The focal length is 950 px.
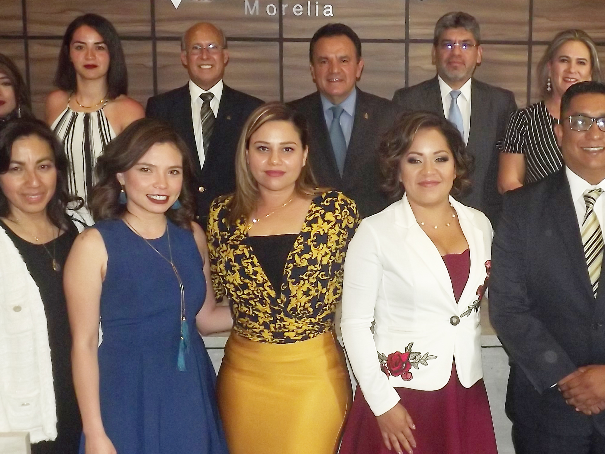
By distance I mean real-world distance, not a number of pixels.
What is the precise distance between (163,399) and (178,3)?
12.2 ft

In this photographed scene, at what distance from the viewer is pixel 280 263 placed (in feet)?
8.70

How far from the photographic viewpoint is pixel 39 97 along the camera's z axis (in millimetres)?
6098

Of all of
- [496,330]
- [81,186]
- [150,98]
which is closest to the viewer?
[496,330]

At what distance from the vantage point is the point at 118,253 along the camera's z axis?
2618 mm

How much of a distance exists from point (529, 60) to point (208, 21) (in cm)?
198

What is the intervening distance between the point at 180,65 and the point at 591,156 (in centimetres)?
379

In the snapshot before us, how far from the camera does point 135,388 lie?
2678 mm

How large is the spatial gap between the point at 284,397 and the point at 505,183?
167 centimetres

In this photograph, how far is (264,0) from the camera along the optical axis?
5894mm

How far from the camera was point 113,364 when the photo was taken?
268 centimetres

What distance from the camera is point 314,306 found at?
2.69 metres

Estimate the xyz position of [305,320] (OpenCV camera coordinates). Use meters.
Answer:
(0.01, 0.27, 2.69)

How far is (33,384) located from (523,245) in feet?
4.63

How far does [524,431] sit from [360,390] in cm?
51

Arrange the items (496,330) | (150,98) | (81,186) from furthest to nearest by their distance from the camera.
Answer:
(150,98) → (81,186) → (496,330)

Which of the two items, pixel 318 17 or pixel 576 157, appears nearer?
pixel 576 157

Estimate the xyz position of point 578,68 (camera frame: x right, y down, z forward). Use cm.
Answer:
(114, -66, 383)

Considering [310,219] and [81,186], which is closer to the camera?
[310,219]

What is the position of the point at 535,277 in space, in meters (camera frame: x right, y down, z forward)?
(0.66, 0.14, 2.64)

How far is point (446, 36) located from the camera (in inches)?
167

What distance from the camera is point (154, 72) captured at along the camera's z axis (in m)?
5.98
